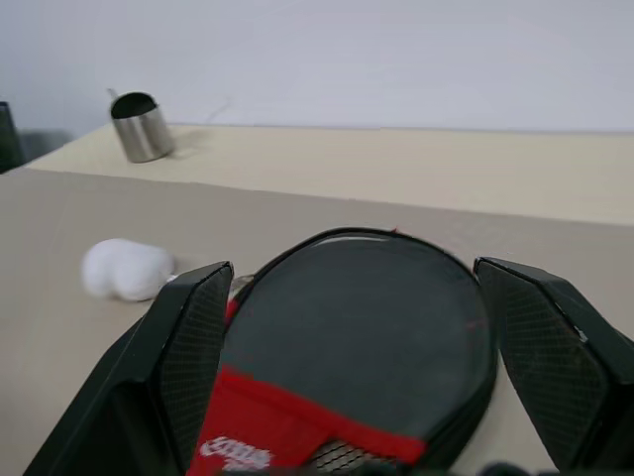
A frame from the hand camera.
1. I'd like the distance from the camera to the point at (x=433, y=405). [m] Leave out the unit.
0.205
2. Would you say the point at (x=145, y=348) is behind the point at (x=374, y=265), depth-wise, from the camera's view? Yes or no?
no
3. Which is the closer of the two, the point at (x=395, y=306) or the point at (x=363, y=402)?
point at (x=363, y=402)
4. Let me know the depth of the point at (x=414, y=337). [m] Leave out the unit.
0.243
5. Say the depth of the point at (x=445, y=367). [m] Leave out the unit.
0.224
